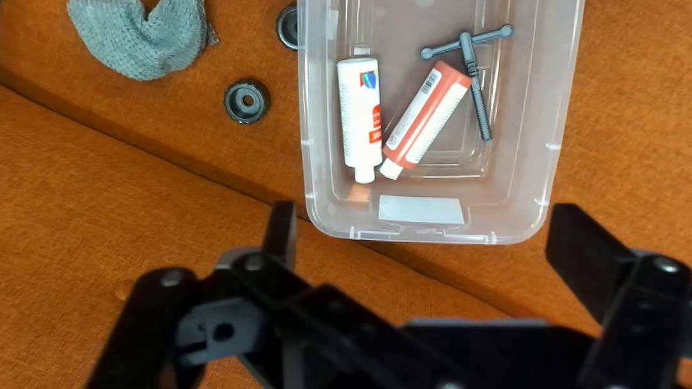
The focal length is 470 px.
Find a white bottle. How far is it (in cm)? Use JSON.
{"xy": [359, 81], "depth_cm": 58.7}
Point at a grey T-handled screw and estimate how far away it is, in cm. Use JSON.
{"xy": [469, 56], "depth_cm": 58.7}
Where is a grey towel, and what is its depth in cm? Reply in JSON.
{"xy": [147, 46], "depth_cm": 57.8}
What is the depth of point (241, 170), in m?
0.71
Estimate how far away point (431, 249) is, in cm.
71.8
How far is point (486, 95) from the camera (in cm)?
62.2
